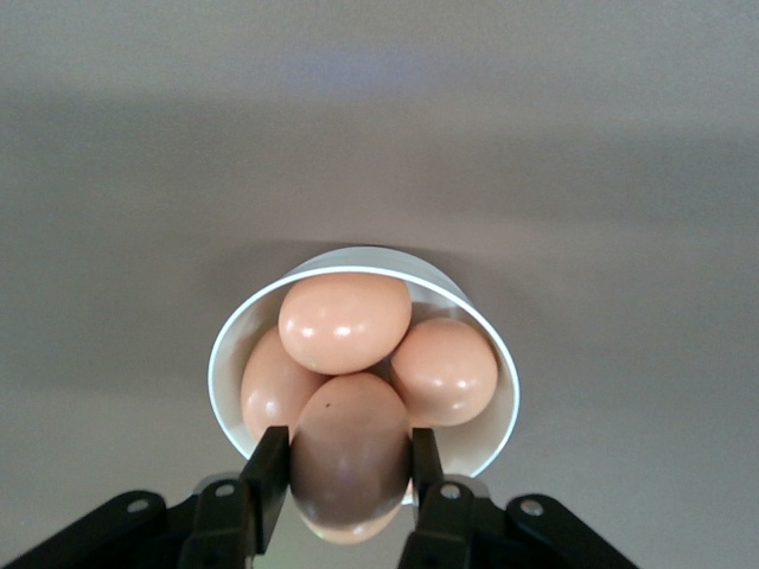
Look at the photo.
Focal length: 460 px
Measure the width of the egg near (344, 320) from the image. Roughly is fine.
About 5 centimetres.
